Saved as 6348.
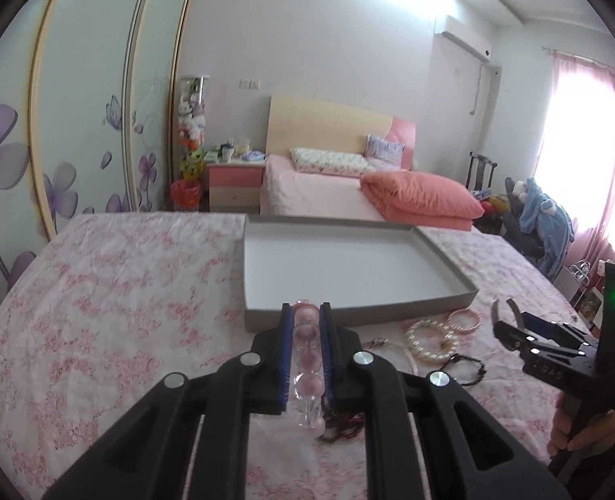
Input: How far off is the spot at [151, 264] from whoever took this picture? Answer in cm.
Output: 29.7 cm
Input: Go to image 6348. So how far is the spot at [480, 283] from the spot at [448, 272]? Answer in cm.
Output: 9.1 cm
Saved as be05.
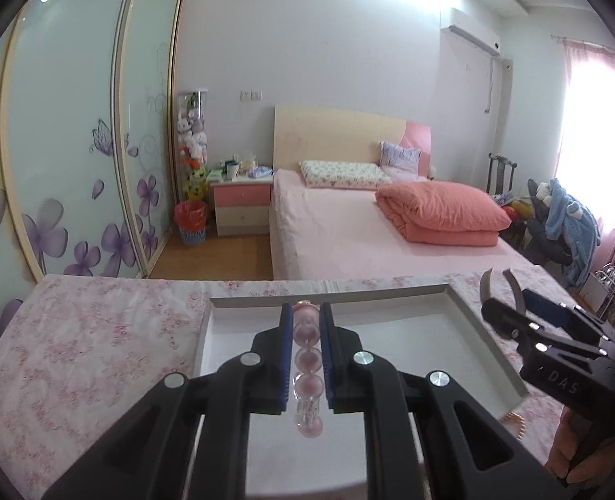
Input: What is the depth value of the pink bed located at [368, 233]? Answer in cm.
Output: 119.0 cm
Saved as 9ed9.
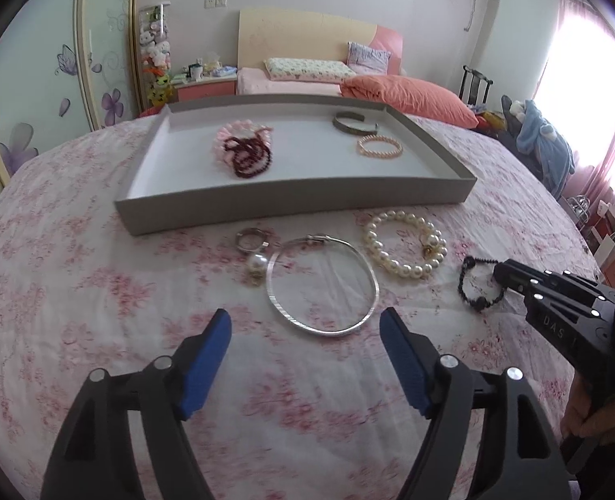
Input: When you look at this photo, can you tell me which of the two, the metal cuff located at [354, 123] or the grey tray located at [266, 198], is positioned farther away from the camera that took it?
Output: The metal cuff
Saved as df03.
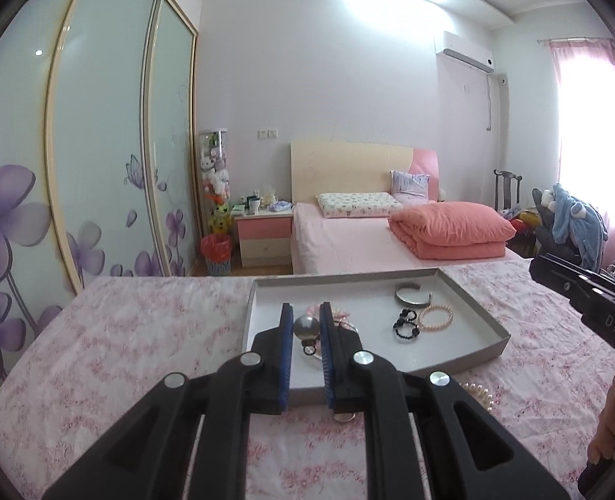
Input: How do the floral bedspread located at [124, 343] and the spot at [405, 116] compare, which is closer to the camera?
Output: The floral bedspread located at [124, 343]
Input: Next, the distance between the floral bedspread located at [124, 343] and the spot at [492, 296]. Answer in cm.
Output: 61.1 cm
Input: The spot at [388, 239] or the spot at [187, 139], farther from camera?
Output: The spot at [187, 139]
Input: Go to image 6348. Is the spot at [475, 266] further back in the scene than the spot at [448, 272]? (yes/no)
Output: Yes
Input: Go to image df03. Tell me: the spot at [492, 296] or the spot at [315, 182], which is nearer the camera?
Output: The spot at [492, 296]
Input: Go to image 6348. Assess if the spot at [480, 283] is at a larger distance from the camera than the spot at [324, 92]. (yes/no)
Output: No
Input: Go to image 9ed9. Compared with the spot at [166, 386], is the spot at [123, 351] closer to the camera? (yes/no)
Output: No
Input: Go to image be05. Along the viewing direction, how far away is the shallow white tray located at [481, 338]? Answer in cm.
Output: 24.2 cm
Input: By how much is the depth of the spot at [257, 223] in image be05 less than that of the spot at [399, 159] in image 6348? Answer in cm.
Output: 29.4 cm
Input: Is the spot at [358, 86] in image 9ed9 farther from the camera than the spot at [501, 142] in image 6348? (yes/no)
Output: No
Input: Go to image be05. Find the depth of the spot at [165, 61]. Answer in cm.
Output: 127.0 cm
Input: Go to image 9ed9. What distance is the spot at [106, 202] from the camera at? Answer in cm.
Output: 17.4 cm
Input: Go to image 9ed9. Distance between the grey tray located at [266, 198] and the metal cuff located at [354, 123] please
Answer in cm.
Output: 23.2 cm
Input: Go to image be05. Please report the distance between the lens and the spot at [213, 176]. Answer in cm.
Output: 176.0 cm
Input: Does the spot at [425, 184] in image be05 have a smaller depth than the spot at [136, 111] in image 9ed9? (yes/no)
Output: Yes
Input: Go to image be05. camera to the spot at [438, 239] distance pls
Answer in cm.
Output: 111.3 cm
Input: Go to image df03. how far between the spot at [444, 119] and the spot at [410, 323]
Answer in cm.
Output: 265.3 cm
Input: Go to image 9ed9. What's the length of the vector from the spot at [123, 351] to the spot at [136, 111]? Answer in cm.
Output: 225.9 cm
